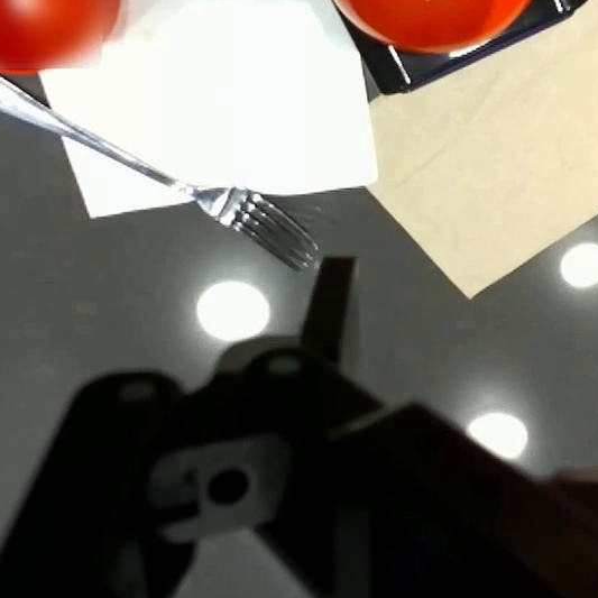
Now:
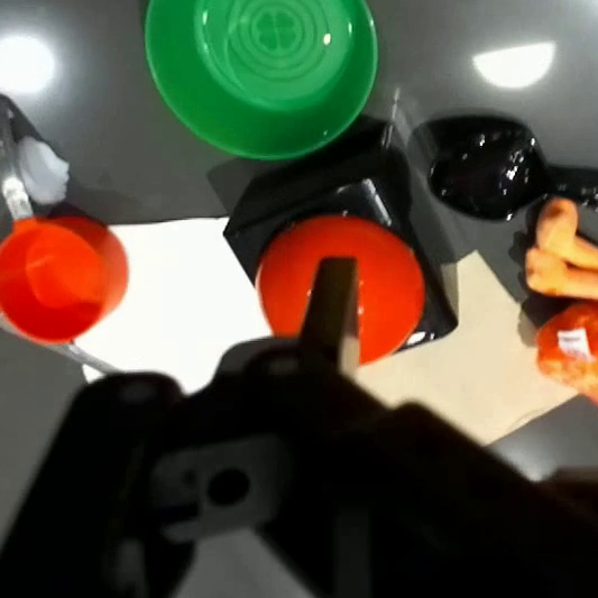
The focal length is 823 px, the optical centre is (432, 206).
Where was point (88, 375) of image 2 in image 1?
[71, 154]
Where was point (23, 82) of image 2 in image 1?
out of view
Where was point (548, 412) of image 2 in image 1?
out of view
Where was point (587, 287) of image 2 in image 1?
out of view
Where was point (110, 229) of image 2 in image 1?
out of view
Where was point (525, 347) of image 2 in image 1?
out of view
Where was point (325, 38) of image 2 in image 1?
out of view
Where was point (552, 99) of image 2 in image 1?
out of view
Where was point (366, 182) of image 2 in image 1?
out of view
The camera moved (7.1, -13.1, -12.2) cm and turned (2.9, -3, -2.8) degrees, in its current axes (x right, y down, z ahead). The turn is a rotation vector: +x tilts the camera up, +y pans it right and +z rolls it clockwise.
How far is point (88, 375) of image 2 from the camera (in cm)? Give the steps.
In image 1: (71, 154)
Lens distortion: small
Without the rotation = (71, 154) rotated by (-2.9, 3, 2.8) degrees = (124, 180)
Parallax in y = 180 - 375 = -195 px
Pixels from centre = 180 - 206 = -26 px
Depth = (focal length * move down - pixels from centre * move ahead) / parallax = (823 * (-13.1) - (-26) * (-12.2)) / (-195) = (-10781.3 - 317.2) / (-195) = -11098.5 / (-195) = 56.9 cm
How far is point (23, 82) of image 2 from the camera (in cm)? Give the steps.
In image 1: out of view, so can't triangulate
Depth ≈ 48.4 cm
